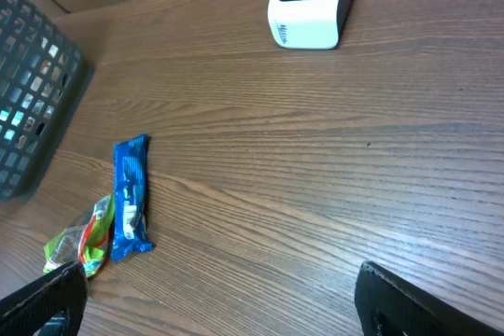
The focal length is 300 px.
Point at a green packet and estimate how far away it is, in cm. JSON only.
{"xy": [79, 243], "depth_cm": 41.3}
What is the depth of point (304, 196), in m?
0.343
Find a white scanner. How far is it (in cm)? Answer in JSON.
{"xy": [306, 21], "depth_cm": 36.4}
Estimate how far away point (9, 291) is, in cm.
54.6
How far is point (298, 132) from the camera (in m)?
0.374
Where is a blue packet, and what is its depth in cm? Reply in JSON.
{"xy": [130, 242], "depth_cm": 40.5}
